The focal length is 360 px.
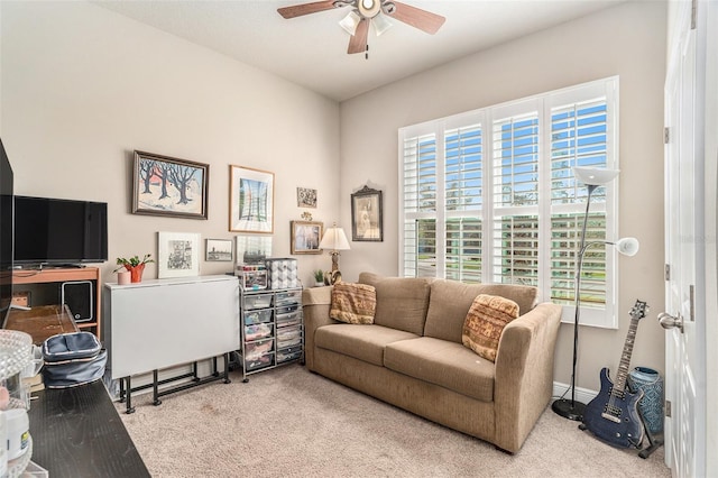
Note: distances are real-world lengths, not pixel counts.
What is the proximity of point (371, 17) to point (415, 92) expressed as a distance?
170 cm

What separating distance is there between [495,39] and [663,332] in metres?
2.66

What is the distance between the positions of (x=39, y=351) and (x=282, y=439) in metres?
1.50

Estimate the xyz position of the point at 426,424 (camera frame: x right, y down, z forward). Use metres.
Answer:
(0.46, 1.27, 2.44)

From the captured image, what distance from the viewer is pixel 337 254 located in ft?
14.5

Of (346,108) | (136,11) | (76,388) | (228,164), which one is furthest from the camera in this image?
(346,108)

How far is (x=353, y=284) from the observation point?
11.6 ft

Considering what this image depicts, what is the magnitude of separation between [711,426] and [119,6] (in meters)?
4.00

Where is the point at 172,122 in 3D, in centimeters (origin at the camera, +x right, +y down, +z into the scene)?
(-165, -103, 315)

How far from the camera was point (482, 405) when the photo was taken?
2178mm

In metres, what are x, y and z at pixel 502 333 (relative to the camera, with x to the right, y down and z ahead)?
(0.88, 0.58, 2.19)

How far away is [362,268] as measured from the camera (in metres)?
4.32

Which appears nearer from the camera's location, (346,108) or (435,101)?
(435,101)

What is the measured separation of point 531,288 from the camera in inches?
106

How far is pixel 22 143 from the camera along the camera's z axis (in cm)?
242

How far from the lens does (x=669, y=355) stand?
2.07 m

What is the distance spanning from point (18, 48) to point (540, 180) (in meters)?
3.91

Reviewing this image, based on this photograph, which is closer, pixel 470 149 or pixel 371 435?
pixel 371 435

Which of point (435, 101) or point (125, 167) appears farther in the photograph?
point (435, 101)

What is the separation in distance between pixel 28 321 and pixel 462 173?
3309 millimetres

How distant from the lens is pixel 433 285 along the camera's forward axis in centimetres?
322

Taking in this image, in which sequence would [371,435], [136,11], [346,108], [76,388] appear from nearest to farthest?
[76,388]
[371,435]
[136,11]
[346,108]

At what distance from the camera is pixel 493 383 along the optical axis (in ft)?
7.04
